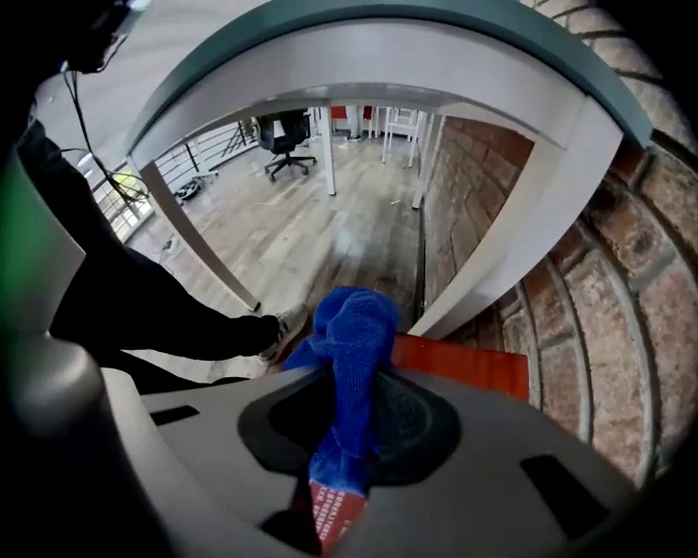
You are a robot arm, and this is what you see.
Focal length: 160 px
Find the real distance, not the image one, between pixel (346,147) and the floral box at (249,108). I don't see the floral box anywhere in the frame.
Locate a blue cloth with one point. (352,338)
